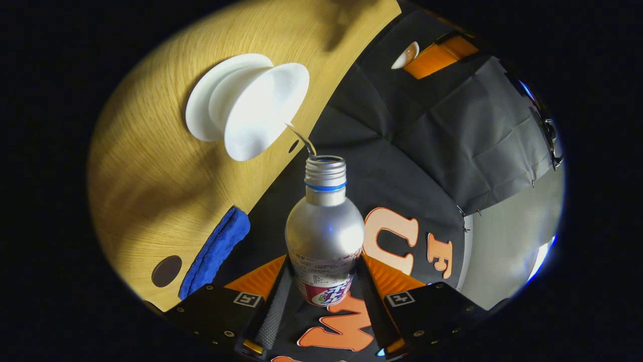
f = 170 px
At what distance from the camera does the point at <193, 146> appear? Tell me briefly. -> Its depth is about 10.1 centimeters.
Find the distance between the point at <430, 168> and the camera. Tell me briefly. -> Roughly 71.9 centimeters.
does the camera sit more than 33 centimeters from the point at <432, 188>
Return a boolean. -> true
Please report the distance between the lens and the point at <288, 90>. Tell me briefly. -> It's 9.5 centimeters away.
